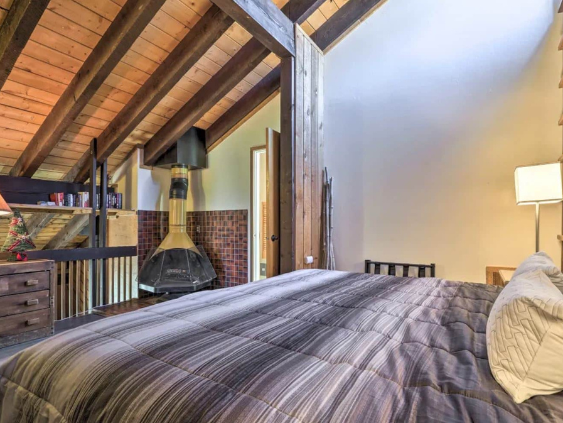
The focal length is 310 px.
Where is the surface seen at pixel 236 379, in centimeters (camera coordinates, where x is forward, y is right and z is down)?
(67, -10, 37)

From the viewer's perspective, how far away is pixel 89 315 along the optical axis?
11.1 feet

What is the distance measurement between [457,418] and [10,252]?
11.4ft

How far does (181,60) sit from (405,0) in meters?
2.31

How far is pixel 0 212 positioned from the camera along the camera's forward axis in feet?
8.16

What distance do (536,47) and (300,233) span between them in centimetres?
252

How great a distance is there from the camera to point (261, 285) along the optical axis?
165 cm

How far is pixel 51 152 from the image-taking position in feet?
11.6

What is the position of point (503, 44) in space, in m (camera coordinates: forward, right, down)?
(2.65, 1.92, -1.44)

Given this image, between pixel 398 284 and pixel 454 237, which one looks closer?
pixel 398 284

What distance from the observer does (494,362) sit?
2.28ft

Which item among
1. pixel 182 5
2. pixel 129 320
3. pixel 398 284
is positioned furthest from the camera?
pixel 182 5

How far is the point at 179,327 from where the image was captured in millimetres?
975

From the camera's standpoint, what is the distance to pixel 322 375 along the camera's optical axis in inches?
27.3

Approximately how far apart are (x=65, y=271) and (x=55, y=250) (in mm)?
433

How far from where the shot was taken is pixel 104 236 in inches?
150

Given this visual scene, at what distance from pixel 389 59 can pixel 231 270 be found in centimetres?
310

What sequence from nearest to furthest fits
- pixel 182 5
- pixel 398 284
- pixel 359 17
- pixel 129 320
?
pixel 129 320, pixel 398 284, pixel 182 5, pixel 359 17

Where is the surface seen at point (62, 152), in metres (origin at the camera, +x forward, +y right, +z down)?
(3.60, -2.53, -0.68)

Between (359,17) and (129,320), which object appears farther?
(359,17)

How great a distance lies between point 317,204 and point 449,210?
4.12 feet

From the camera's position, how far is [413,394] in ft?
2.08
